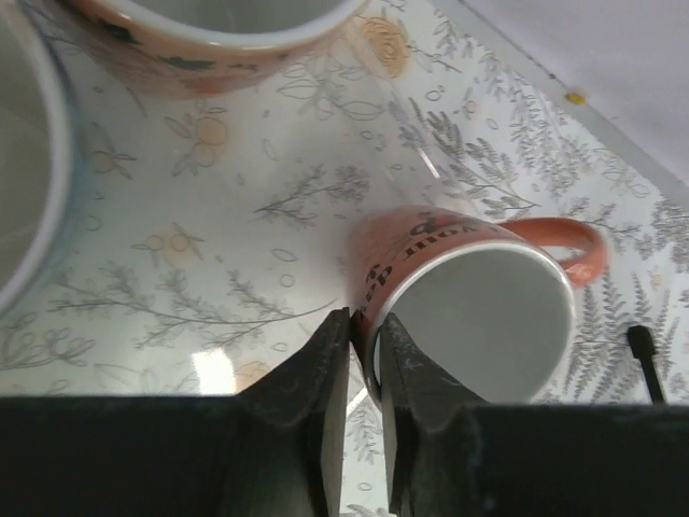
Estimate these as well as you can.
the surface at 612,101 camera distance:
269 mm
depth at the surface at 197,153:
188 mm
more distant of the surface at 152,26 / the surface at 547,200:
the surface at 547,200
depth at the surface at 525,115:
252 mm
viewer distance to the surface at 170,227:
187 mm
